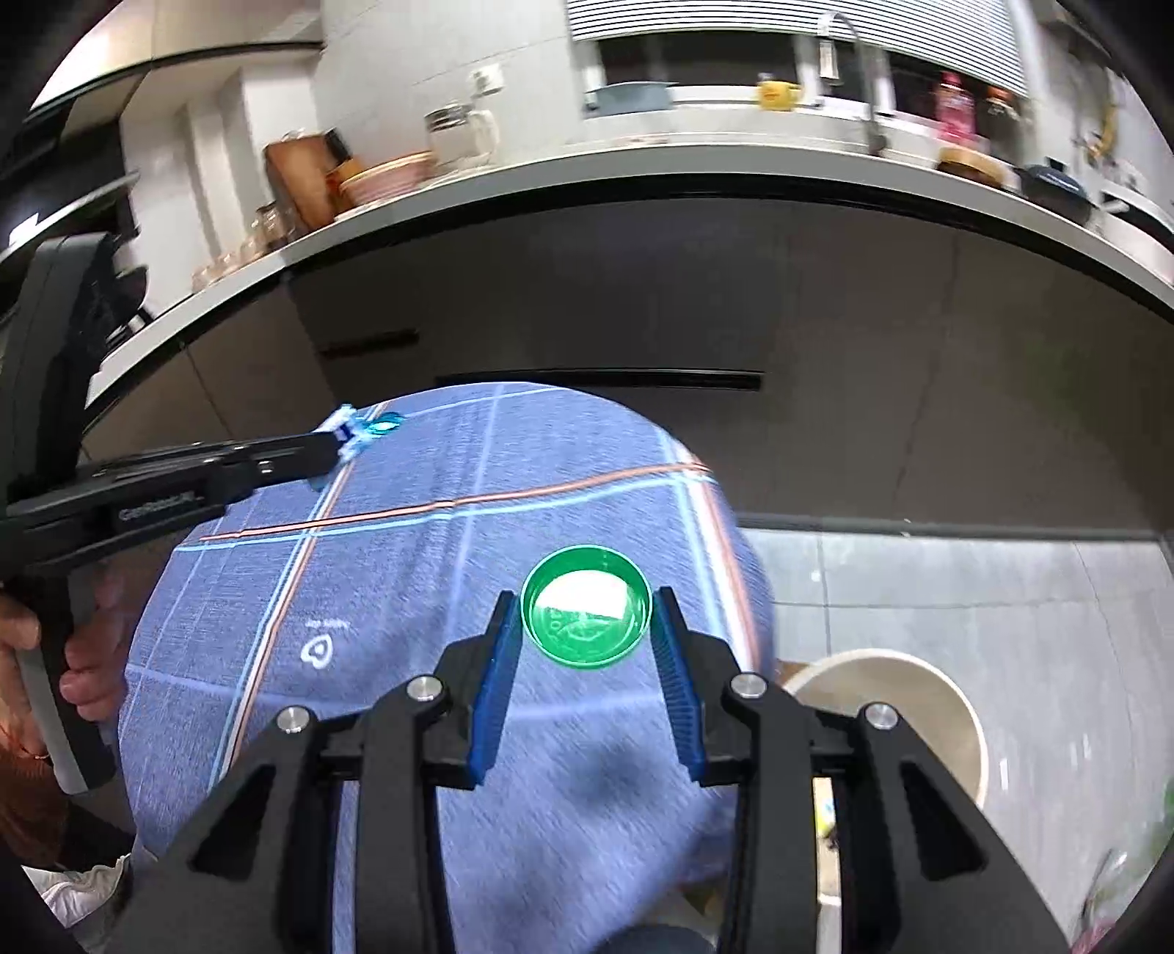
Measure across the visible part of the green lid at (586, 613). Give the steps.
Real span ~ 3.6 cm
Edges: (586, 545), (586, 668)
Span in the image = 668 - 545 = 123 px
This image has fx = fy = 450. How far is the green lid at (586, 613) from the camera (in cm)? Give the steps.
Depth = focal length * real span / span in the image = 450 * 3.6 / 123 = 13.2 cm
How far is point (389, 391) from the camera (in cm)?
98.7
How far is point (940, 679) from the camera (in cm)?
24.1
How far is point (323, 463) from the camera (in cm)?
17.1
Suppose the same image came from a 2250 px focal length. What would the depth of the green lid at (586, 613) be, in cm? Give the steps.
Depth = focal length * real span / span in the image = 2250 * 3.6 / 123 = 65.9 cm
